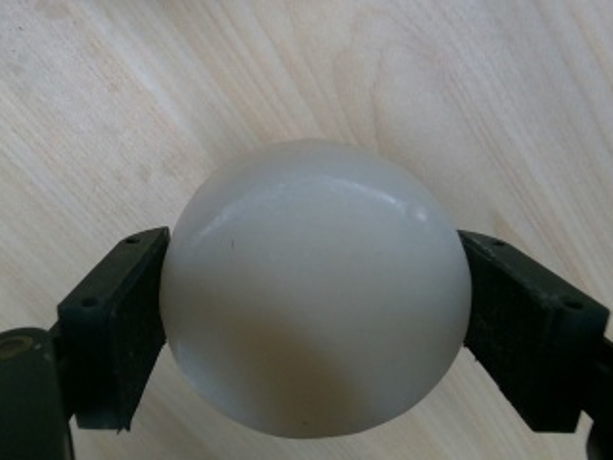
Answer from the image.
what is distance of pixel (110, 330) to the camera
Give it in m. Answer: About 0.063 m.
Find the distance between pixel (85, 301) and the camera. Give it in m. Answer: About 0.065 m.
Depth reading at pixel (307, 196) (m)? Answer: About 0.074 m.
